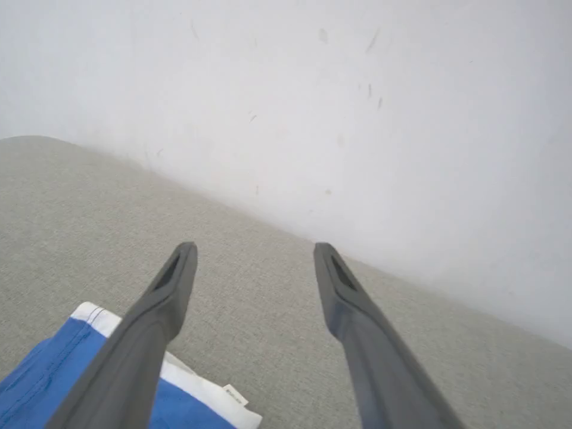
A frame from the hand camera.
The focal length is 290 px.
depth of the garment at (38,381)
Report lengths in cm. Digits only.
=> 17.8
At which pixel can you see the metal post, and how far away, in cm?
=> metal post not found
